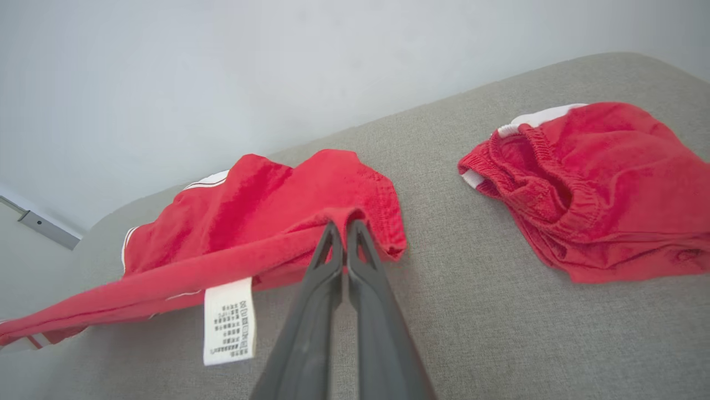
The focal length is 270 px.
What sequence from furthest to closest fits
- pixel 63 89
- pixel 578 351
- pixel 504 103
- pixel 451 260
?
1. pixel 63 89
2. pixel 504 103
3. pixel 451 260
4. pixel 578 351

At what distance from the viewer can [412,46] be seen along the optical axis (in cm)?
47.2

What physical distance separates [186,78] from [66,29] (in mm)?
218

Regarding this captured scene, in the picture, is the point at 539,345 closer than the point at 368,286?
No

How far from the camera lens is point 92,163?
27.10 inches

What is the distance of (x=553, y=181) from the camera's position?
7.47 inches

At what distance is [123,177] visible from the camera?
72.0cm

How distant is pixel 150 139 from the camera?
0.631 m

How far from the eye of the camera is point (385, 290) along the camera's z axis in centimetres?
7.1

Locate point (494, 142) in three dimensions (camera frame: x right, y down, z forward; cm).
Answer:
(12.1, -4.8, 23.3)

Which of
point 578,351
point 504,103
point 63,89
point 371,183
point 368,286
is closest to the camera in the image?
point 368,286

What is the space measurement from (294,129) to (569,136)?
0.499 m

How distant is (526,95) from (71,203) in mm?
1187

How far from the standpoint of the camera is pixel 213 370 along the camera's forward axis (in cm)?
22.9

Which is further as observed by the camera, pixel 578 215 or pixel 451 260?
pixel 451 260

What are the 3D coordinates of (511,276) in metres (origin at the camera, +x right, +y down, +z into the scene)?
(0.114, 0.056, 0.194)

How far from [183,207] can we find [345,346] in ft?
1.025

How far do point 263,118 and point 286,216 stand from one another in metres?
0.357

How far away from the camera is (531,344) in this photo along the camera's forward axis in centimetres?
16.8

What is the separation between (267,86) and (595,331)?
1.886 feet

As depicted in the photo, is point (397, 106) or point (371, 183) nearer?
point (371, 183)

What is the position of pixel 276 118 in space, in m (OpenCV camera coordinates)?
(-0.165, -0.170, 0.582)

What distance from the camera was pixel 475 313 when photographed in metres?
0.188
